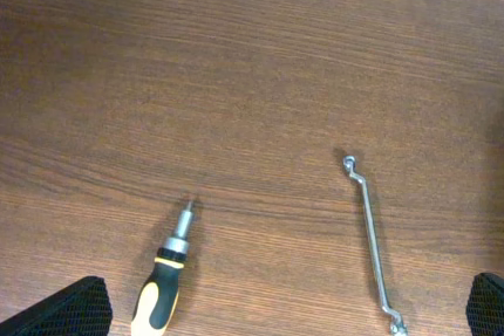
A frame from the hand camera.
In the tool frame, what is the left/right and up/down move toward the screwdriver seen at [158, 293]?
left by 10.4 cm and down by 15.3 cm

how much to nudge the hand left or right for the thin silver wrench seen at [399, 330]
right by 9.0 cm

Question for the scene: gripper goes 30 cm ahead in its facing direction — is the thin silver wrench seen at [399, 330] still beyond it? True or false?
false

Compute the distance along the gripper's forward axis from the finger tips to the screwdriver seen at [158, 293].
roughly 15.1 cm

